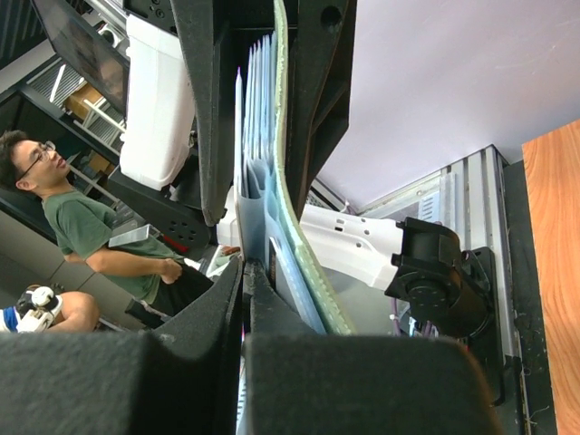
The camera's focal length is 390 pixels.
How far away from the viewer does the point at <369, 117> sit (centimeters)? Close to 67 cm.
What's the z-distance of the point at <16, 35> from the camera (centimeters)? The camera is 361 cm from the point at <16, 35>.
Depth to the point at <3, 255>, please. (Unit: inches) The depth is 149 in.
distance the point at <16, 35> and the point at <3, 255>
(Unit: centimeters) About 220 cm.
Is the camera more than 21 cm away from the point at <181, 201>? Yes
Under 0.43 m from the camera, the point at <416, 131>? No
